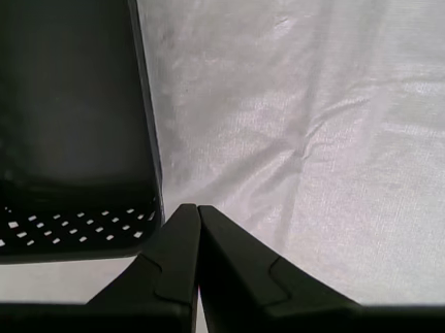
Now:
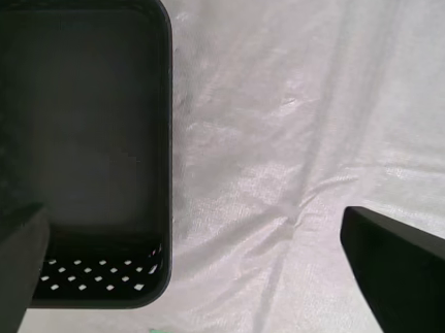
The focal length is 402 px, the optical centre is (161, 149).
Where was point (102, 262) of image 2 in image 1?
[105, 212]
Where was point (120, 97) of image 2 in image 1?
[97, 40]
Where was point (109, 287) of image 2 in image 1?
[109, 237]
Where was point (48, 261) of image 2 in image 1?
[51, 216]
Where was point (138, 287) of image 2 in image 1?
[138, 234]
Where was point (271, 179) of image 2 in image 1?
[272, 111]
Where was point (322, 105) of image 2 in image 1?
[322, 20]
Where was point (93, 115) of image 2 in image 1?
[73, 64]
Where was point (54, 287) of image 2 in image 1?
[55, 240]
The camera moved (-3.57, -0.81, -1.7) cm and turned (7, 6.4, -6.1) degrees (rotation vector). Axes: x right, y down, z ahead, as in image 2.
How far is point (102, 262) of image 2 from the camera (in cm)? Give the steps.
In image 1: (105, 212)
Lens distortion: small
Without the rotation = (105, 212) rotated by (-7, -6.4, 6.1) degrees = (47, 256)
Shift in x = 47 - 102 = -55 px
Pixels from centre = 47 - 161 = -114 px
Depth = (focal length * move right - pixels from centre * move ahead) / shift = (402 * (-3.57) - (-114) * (-1.7)) / (-55) = (-1435.14 - 193.8) / (-55) = -1628.94 / (-55) = 29.6 cm
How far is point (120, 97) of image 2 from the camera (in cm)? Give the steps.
In image 1: (97, 40)
Lens distortion: small
Without the rotation = (97, 40) rotated by (-7, -6.4, 6.1) degrees = (62, 81)
Shift in x = 62 - 120 = -58 px
Pixels from centre = 62 - 161 = -99 px
Depth = (focal length * move right - pixels from centre * move ahead) / shift = (402 * (-3.57) - (-99) * (-1.7)) / (-58) = (-1435.14 - 168.3) / (-58) = -1603.44 / (-58) = 27.6 cm
